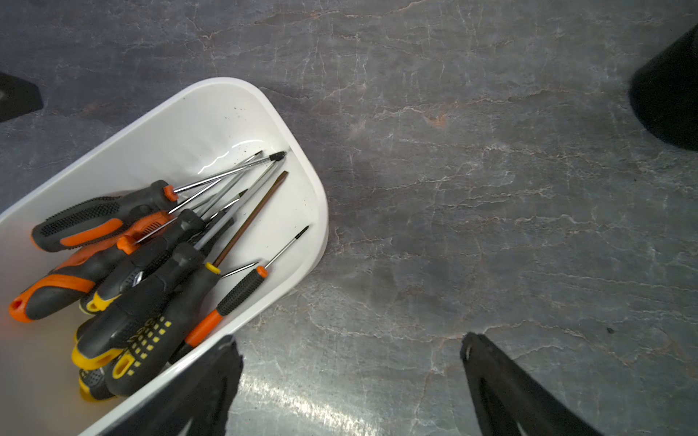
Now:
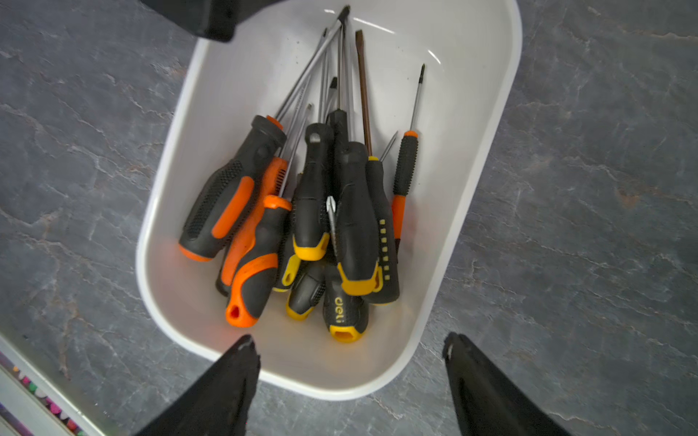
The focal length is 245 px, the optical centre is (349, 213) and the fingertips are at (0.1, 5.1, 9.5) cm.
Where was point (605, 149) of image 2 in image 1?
[403, 95]
